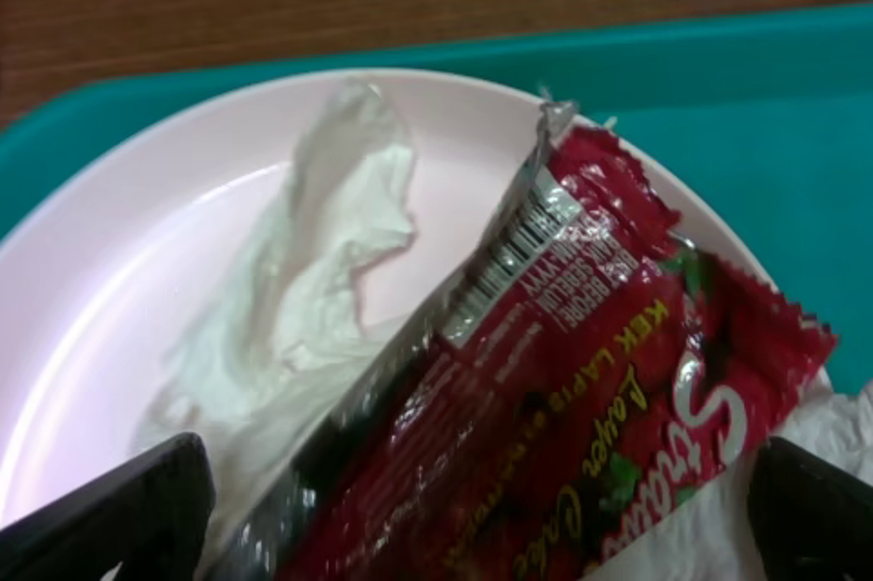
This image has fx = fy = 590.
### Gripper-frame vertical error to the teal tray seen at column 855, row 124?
4.1 cm up

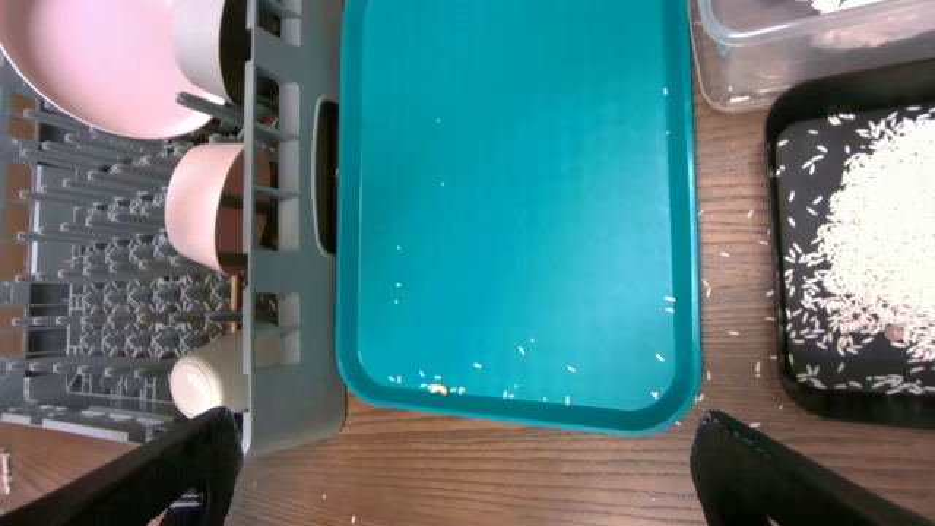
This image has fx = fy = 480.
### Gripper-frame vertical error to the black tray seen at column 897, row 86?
5.1 cm up

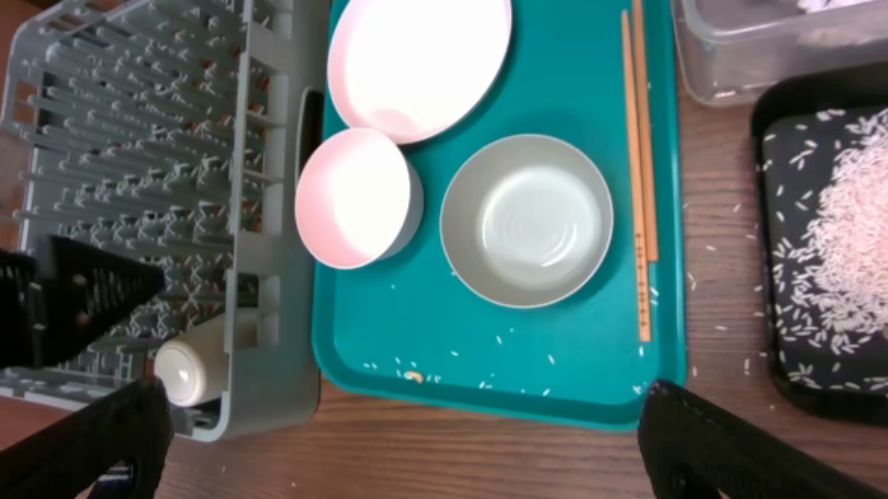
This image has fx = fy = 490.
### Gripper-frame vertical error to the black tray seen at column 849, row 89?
2.6 cm up

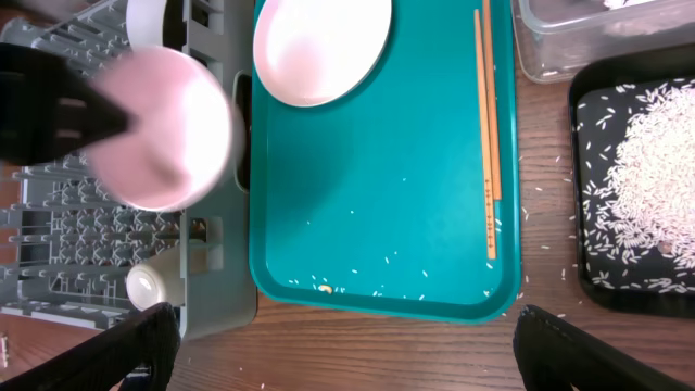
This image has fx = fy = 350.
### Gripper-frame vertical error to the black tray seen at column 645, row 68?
4.7 cm up

